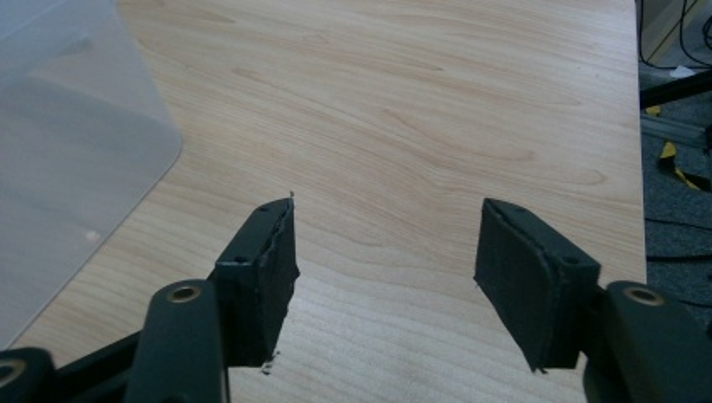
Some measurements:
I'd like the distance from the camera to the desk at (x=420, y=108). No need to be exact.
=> 248 mm
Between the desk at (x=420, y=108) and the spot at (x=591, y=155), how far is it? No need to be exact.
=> 111 mm
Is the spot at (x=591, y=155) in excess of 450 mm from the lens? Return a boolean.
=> false
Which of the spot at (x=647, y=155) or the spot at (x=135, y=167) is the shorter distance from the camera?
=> the spot at (x=135, y=167)
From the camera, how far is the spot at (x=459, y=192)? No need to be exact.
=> 210 mm
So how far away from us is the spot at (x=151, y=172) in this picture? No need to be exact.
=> 207 mm
